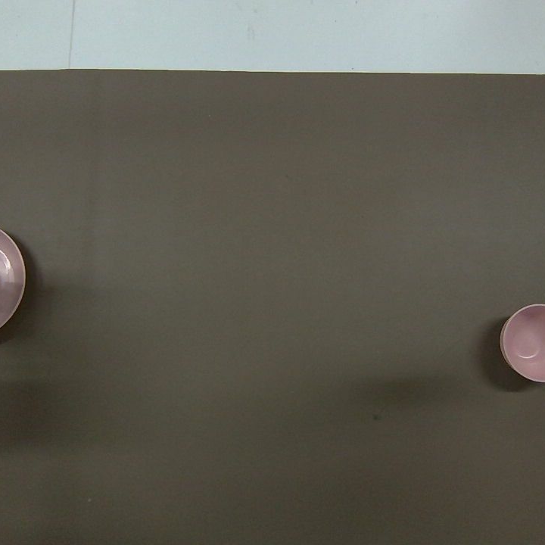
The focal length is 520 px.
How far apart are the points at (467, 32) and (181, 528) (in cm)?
99.1
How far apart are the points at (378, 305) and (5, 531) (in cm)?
69.2
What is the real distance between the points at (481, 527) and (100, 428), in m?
0.63
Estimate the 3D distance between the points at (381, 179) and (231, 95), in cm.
30.8
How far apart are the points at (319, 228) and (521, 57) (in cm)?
48.9
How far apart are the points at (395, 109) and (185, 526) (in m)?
0.79
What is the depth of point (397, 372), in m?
0.86
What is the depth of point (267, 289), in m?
0.88
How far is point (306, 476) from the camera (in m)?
0.84
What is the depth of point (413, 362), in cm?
86.1
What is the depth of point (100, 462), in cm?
83.1
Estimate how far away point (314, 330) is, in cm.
86.5
